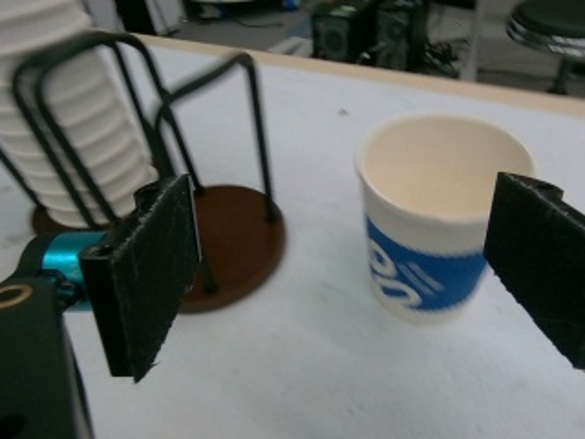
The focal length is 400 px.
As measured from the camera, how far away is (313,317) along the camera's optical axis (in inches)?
8.87

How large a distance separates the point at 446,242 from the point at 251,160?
0.219m

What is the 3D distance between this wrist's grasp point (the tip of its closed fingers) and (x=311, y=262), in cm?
14.4

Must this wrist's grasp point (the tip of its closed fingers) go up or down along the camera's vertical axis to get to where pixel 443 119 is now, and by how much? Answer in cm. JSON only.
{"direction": "up", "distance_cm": 5.5}

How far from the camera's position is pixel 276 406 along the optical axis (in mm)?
192

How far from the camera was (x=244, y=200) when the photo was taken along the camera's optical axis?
0.944 feet

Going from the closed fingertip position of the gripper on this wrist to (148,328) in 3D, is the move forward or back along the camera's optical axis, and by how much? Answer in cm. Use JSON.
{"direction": "back", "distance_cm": 3.2}

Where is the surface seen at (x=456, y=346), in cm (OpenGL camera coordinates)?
(8.5, -6.6, -20.3)

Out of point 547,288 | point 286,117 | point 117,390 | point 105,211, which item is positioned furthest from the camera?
point 286,117

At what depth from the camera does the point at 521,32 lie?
867mm

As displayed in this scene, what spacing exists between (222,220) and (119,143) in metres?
0.083

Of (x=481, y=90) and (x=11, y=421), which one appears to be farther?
(x=481, y=90)

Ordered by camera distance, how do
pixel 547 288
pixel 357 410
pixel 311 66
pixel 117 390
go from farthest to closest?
pixel 311 66
pixel 117 390
pixel 357 410
pixel 547 288

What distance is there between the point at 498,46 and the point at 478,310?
7.254 feet

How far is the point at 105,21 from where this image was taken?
53.14 inches

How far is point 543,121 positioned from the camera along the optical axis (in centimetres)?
34.5

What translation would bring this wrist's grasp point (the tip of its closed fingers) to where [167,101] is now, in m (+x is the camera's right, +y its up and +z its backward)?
(-0.063, 0.053, -0.046)

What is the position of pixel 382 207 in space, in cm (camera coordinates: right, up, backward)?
(3.8, 0.5, -16.4)

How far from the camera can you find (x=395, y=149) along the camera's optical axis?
0.196 m

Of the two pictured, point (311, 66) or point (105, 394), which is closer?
point (105, 394)

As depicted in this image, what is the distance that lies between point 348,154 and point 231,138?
0.113 metres

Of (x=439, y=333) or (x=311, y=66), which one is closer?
(x=439, y=333)

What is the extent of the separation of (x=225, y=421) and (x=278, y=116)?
0.937 ft

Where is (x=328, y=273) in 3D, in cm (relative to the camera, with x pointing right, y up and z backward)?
(2.2, -3.3, -24.6)

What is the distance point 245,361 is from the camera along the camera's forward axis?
0.210 meters

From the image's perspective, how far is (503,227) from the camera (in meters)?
0.097
